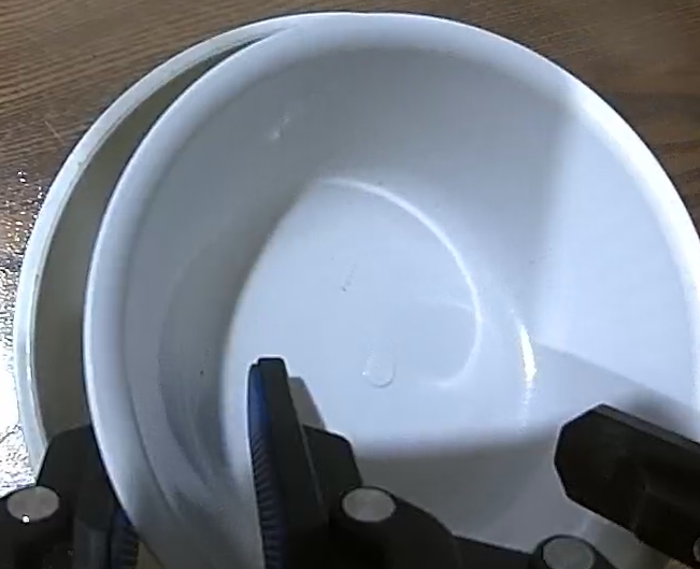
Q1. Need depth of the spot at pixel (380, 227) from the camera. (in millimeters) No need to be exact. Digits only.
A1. 144

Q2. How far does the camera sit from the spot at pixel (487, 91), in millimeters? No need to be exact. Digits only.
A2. 126

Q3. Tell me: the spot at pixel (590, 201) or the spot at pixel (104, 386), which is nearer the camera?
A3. spot at pixel (104, 386)

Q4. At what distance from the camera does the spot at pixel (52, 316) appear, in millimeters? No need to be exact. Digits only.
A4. 113

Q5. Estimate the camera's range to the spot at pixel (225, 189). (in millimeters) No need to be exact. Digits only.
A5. 119

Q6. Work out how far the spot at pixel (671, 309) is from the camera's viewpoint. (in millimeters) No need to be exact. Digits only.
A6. 122

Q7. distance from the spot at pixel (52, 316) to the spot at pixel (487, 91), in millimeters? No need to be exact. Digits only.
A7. 95

